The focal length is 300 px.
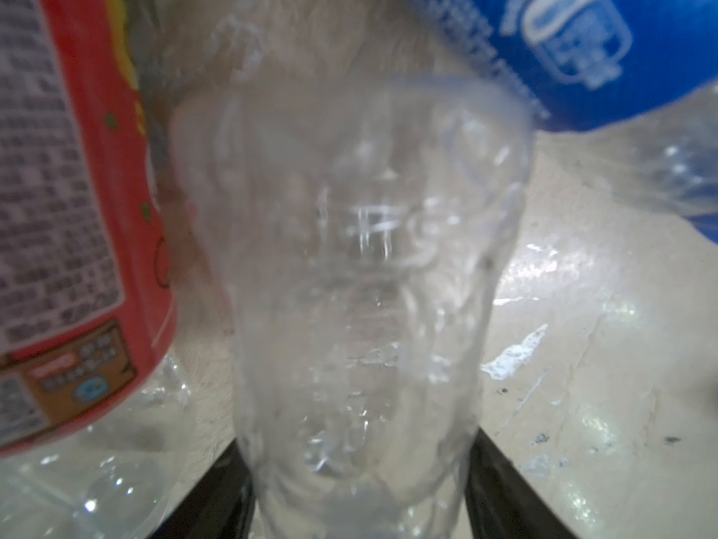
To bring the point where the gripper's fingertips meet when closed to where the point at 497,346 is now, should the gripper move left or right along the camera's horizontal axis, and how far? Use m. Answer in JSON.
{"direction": "right", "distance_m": 0.056}

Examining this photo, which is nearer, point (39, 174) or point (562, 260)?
point (39, 174)

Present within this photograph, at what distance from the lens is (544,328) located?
0.12 metres

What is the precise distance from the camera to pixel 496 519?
0.233ft

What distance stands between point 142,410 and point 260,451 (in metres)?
0.07

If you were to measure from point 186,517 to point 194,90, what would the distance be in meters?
0.09

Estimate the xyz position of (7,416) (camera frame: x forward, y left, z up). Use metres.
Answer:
(0.055, 0.063, -0.025)

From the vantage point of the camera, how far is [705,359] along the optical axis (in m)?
0.12

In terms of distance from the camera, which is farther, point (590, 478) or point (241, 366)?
point (590, 478)

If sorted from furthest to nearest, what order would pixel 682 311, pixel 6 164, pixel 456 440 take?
1. pixel 682 311
2. pixel 456 440
3. pixel 6 164

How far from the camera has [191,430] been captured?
0.14 meters

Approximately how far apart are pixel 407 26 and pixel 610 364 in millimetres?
140

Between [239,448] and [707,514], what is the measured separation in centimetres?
25.9

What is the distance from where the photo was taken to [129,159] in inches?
2.40

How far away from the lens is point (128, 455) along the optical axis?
145 millimetres

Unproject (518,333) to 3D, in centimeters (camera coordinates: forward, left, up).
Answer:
(11.7, -6.2, -2.3)

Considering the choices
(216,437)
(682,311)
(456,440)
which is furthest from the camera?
(216,437)

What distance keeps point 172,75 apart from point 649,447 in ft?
0.79

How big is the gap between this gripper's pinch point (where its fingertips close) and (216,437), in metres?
0.08

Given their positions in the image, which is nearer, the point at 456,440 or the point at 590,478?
the point at 456,440

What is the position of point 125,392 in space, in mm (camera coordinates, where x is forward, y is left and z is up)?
(71, 55, -27)

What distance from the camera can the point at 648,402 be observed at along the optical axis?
13.5 centimetres

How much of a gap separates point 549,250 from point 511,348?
4.0 centimetres

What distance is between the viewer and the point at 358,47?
7.7cm

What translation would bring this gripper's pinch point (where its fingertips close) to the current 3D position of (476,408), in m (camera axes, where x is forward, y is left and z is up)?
(0.036, -0.052, -0.008)

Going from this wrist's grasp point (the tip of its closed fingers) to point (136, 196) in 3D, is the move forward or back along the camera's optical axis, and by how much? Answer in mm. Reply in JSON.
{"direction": "back", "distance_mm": 32}

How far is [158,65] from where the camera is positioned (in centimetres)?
7.8
